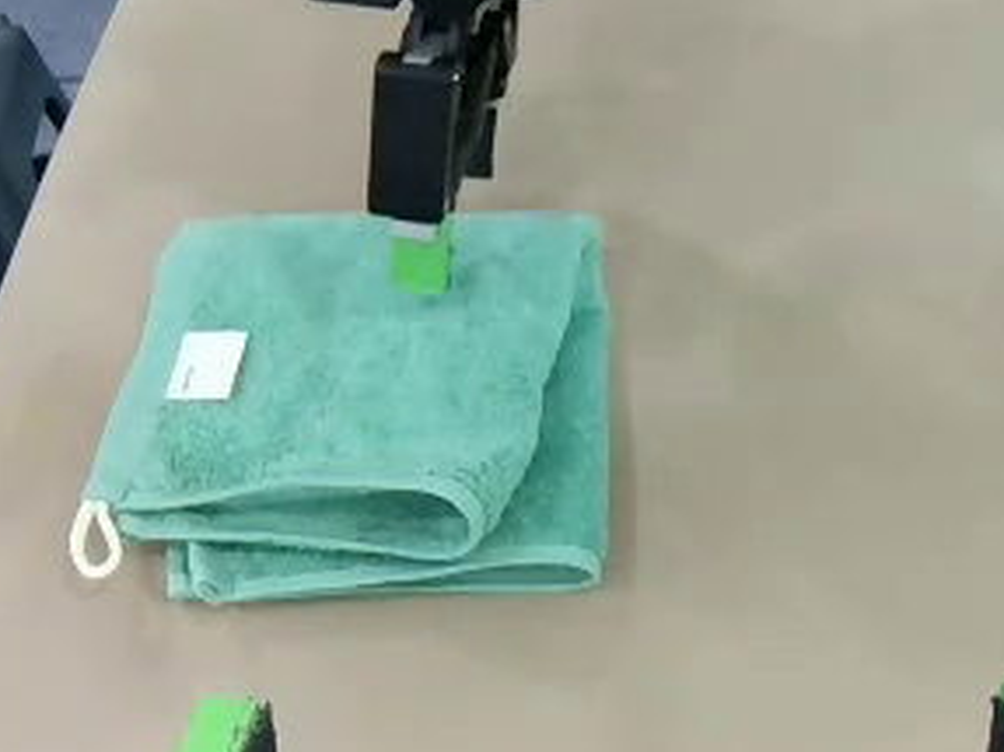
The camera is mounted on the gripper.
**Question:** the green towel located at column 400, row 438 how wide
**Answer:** Around 20.4 cm

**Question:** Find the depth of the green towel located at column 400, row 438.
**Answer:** Around 47.7 cm

